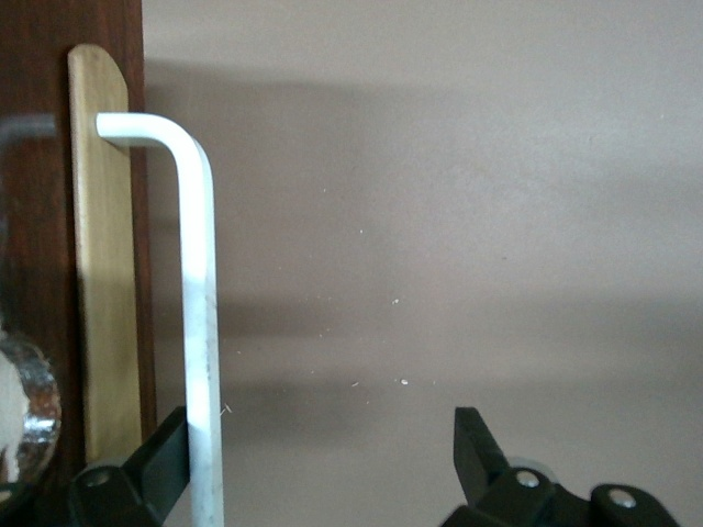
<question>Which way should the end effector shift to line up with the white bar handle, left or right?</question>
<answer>left</answer>
